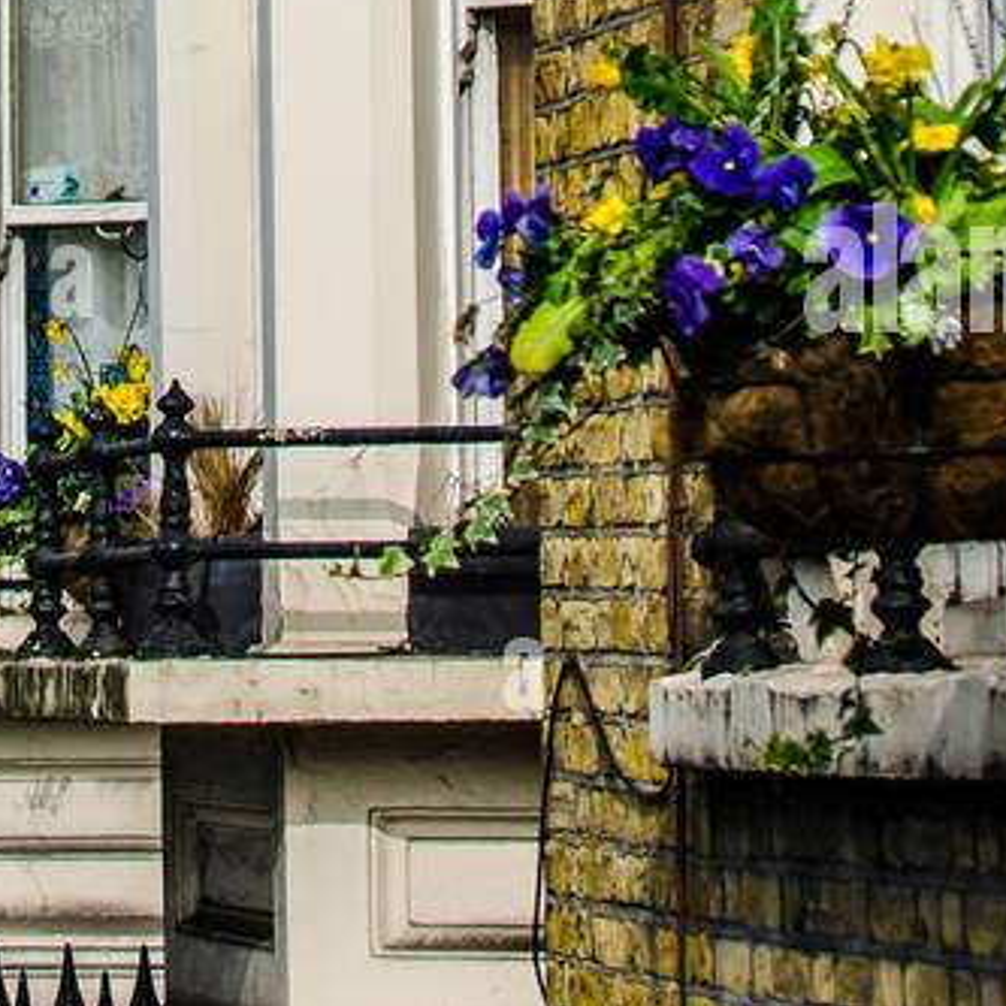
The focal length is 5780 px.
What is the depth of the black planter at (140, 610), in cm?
1004.7
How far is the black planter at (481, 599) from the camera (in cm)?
953.9
